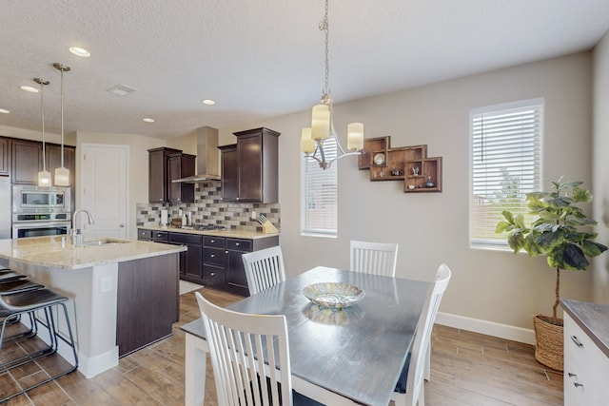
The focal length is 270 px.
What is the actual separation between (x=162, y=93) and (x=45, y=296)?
241cm

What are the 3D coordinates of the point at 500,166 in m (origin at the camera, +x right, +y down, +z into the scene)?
(1.98, -0.37, 2.71)

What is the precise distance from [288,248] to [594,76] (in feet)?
12.1

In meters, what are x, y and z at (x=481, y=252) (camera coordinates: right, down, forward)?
(1.82, 0.51, 2.75)

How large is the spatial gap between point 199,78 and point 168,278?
2.10m

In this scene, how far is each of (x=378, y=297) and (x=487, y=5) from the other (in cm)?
208

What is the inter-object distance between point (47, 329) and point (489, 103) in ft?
15.8

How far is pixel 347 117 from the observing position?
355 cm

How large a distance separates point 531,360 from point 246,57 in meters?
3.62

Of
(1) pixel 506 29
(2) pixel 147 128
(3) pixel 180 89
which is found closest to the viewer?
(1) pixel 506 29

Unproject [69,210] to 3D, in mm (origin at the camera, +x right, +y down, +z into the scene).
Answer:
(-4274, 139, 4867)

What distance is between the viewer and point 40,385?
193 cm

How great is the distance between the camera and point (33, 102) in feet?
11.4

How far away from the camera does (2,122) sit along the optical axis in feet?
14.1

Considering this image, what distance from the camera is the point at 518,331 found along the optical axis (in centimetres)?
257

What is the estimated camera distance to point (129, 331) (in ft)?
7.60

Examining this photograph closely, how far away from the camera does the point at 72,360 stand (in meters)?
2.18

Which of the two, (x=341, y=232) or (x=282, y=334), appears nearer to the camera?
(x=282, y=334)

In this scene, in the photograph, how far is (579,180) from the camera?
2350 mm

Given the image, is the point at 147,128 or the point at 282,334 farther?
the point at 147,128

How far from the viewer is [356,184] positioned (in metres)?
3.47

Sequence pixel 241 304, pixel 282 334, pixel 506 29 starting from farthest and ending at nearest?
pixel 506 29 → pixel 241 304 → pixel 282 334

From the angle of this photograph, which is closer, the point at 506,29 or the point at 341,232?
the point at 506,29
